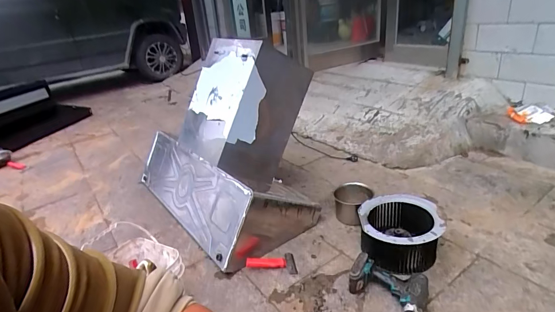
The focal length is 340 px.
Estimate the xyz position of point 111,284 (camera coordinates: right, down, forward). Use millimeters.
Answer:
(-134, 104, 275)

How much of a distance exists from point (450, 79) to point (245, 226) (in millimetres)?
1706

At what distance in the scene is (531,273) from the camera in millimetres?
1010

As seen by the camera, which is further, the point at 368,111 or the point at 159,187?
the point at 368,111

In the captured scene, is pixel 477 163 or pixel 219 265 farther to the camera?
pixel 477 163

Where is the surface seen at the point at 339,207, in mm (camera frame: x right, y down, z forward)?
(227, 191, 1253)

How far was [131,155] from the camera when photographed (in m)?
2.20

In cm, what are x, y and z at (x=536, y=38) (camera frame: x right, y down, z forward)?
(142.9, -64.6, 187.1)

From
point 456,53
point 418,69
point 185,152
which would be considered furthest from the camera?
point 418,69

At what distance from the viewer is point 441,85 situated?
7.229 feet

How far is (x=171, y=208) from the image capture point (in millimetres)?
1443

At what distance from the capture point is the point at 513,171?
1571mm

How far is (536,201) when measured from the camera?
4.384 feet

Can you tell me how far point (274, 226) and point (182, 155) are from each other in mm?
528

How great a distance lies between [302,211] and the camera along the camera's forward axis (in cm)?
127.0

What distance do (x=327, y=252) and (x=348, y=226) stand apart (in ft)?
0.52

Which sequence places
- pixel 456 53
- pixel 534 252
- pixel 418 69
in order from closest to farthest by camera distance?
pixel 534 252
pixel 456 53
pixel 418 69

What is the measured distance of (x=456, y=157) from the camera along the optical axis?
1709 millimetres

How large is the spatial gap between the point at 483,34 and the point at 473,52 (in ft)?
0.39

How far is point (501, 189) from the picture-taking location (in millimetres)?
1433

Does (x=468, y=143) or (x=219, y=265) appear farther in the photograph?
(x=468, y=143)

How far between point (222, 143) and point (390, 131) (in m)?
1.08

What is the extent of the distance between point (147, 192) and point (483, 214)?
1.46 metres
